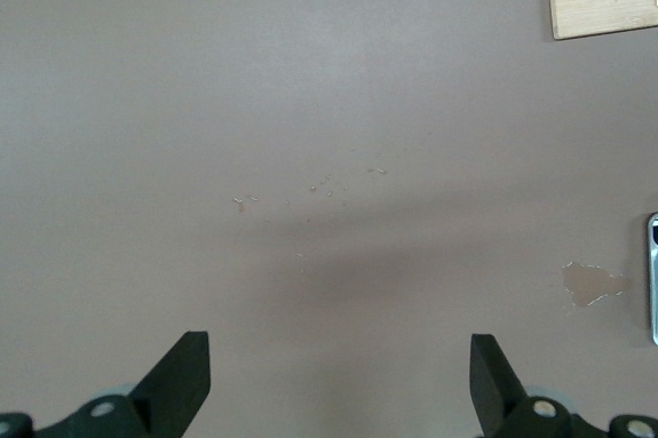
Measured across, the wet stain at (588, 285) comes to 0.058 m.
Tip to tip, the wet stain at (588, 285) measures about 0.086 m.
